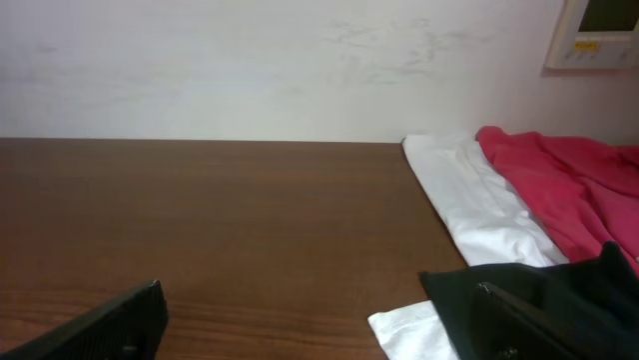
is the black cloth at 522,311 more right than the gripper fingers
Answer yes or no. yes
